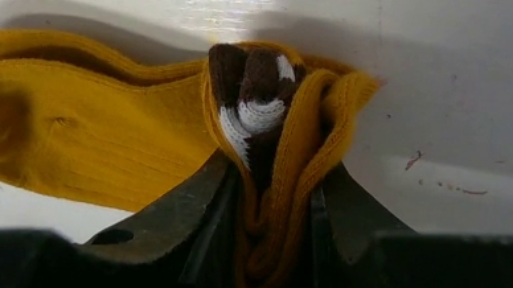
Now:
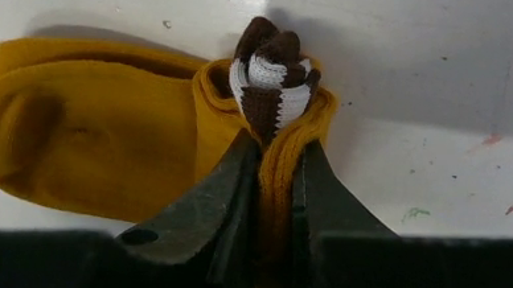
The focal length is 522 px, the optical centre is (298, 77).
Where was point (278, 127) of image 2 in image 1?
moved
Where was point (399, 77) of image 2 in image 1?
[269, 12]
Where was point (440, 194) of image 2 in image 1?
hidden
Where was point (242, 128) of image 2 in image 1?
moved
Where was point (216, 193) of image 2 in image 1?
on the gripper
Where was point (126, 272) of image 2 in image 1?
on the gripper
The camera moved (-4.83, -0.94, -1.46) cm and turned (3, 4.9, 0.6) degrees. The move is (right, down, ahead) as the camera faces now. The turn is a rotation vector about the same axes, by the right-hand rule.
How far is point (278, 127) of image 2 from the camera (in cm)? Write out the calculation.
Same point in image 1: it moved, so can't triangulate
Depth by eye ≈ 13.0 cm
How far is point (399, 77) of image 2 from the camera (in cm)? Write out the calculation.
Same point in image 1: (269, 12)
Lens distortion: small
With the camera's turn undone = (269, 12) rotated by (-3, -4.9, -0.6) degrees = (224, 40)
Shift in x = 224 − 399 = -175 px
Pixels from centre = 224 − 298 = -74 px
Depth = (focal length × move right − pixels from centre × move ahead) / shift = (522 × (-4.83) − (-74) × (-1.46)) / (-175) = (-2521.26 − 108.04) / (-175) = -2629.3 / (-175) = 15.0 cm
